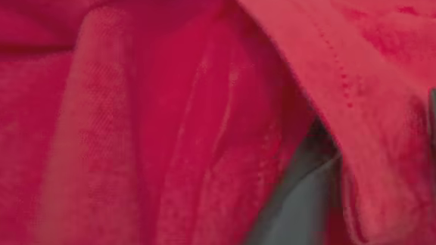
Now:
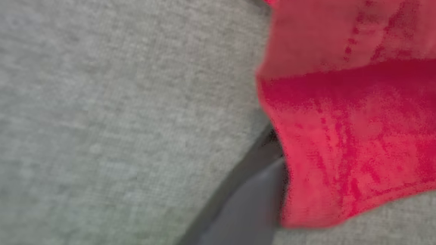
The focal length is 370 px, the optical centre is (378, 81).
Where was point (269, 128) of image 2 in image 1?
moved
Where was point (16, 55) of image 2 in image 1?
out of view
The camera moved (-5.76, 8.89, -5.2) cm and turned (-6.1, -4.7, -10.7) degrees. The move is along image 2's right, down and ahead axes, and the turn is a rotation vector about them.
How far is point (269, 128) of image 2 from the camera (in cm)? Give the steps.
Same point in image 1: it moved, so can't triangulate
Estimated depth ≈ 8.4 cm
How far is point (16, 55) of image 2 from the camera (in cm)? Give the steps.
Same point in image 1: out of view, so can't triangulate
Estimated depth ≈ 6.8 cm
